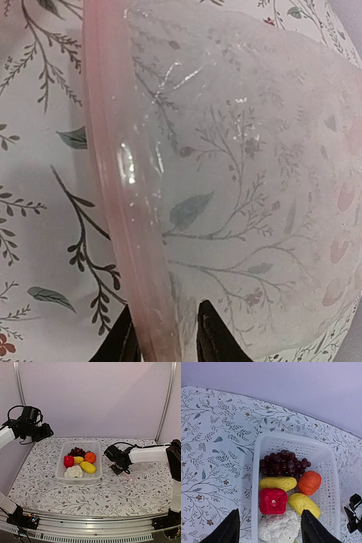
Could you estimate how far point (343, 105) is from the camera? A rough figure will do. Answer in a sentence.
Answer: In this image, the depth of point (343, 105) is roughly 24 centimeters.
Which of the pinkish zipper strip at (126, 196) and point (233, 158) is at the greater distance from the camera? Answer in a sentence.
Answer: Checking the pinkish zipper strip at (126, 196) against point (233, 158), the farther from the camera turns out to be point (233, 158).
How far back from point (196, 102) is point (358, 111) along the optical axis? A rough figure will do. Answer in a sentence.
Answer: Seen from the camera, point (358, 111) lies further off than point (196, 102) by about 12 centimeters.
